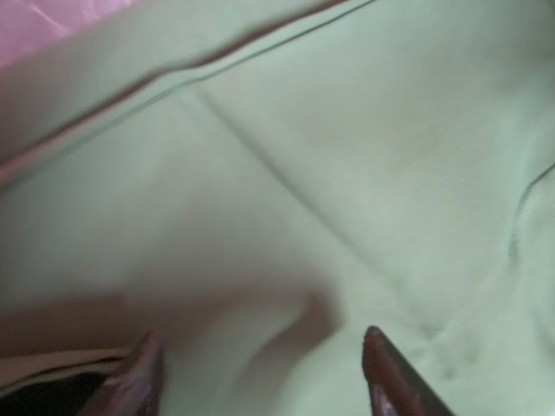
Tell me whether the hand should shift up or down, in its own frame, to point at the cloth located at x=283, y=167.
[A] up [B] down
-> [A] up
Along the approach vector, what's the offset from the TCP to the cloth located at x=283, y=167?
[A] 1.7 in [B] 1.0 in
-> [A] 1.7 in
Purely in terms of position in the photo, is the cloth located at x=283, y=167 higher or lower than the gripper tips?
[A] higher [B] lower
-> [A] higher
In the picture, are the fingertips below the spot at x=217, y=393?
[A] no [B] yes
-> [A] no
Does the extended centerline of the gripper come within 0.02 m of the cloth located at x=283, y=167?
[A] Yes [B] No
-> [B] No
